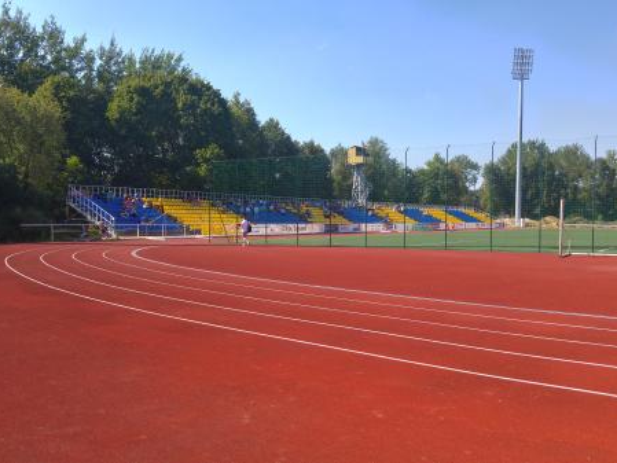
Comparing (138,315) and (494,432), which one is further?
(138,315)

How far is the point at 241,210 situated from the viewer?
49937 mm

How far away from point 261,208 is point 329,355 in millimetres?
42321

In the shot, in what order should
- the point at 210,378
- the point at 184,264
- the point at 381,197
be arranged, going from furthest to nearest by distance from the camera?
the point at 381,197
the point at 184,264
the point at 210,378

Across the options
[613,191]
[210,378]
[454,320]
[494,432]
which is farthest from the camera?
[613,191]

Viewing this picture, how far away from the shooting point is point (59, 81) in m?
58.1

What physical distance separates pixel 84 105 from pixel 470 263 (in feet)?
166

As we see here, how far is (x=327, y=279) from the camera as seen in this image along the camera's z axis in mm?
15947

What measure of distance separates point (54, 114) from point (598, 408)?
46.2m

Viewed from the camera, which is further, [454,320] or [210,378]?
[454,320]

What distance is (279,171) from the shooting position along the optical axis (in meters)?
45.9

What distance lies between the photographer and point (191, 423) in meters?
4.85

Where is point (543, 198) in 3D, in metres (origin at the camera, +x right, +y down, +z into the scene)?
(13.04, -1.83, 32.49)

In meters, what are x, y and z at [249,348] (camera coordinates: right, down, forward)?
(-0.76, 1.51, 7.61)

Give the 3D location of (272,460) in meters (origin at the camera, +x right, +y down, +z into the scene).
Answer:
(-0.25, 1.62, 4.16)

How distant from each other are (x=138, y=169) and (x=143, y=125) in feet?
15.4

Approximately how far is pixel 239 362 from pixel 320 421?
7.04 ft

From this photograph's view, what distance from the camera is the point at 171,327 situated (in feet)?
29.6

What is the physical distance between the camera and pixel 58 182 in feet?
159

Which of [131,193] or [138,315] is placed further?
[131,193]

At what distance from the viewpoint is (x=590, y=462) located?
412 centimetres

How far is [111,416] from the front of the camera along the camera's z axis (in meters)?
4.99

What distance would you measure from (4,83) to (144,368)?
204ft
